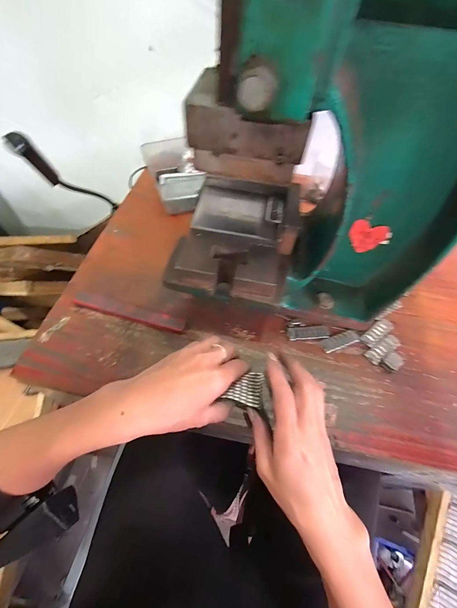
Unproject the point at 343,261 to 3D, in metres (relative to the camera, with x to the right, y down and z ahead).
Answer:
(0.146, -0.054, 0.345)

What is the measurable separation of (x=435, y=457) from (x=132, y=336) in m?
0.36

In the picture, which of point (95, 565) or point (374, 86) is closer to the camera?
point (374, 86)

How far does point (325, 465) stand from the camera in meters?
0.23

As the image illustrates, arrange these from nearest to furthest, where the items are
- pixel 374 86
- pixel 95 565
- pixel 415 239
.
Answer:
1. pixel 374 86
2. pixel 415 239
3. pixel 95 565

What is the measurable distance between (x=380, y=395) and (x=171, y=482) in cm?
35.5

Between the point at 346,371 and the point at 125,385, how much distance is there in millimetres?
254

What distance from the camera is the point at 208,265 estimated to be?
0.932 ft

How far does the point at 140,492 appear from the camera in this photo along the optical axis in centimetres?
43.8

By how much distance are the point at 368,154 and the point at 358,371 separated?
0.24 metres

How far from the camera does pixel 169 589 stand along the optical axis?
0.38 m

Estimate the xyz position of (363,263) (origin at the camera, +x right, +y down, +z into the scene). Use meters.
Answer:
(0.169, -0.051, 0.339)

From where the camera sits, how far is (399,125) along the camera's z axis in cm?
21.8

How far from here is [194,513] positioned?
0.44m

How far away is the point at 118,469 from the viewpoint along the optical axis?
1.488 ft

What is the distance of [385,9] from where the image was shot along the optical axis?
6.23 inches

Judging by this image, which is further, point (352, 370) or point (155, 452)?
point (155, 452)

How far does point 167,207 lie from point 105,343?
243 millimetres

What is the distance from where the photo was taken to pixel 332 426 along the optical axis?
0.30 meters

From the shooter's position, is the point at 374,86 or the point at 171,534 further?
the point at 171,534

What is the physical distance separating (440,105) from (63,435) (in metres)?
0.38

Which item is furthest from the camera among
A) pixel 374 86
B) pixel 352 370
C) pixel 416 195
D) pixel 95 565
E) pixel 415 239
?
pixel 95 565

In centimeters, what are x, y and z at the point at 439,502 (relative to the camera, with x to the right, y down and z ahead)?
(32.6, 30.9, 42.0)
